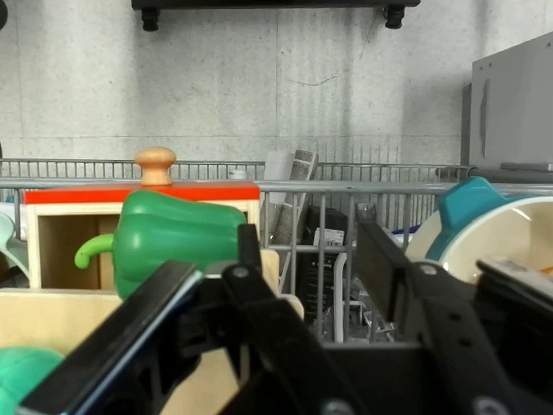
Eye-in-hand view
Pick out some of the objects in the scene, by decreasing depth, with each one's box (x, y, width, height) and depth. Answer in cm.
- wooden box: [24, 149, 236, 141], 22.6 cm
- green toy bell pepper: [75, 191, 171, 108], 17.0 cm

